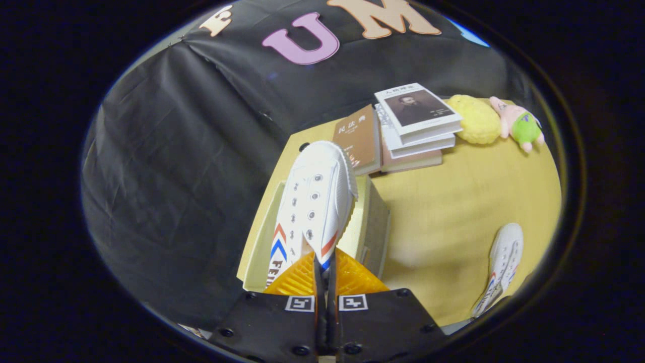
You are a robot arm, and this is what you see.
is point (381, 135) closer than 72 cm to the camera
Reply YES or NO.
YES
Next: point (417, 270) or point (360, 173), which is closer to the camera?
point (417, 270)
is the camera less than 36 cm away from point (271, 95)
Reply YES or NO.
NO
Give me the range from the camera to point (364, 188). I need it in centimetres. Number only.
22.1
Using depth, how far is point (360, 173) from point (283, 225) in centimetres? Number only.
28.9
At what distance from the camera does point (283, 225) appear in centimetres? Number only.
15.3
Estimate the true distance between point (381, 135) and point (364, 188). I need it in centimetres. Number only.
28.1
camera to point (348, 119) distance pls
I need it in centimetres. Number only.
55.0
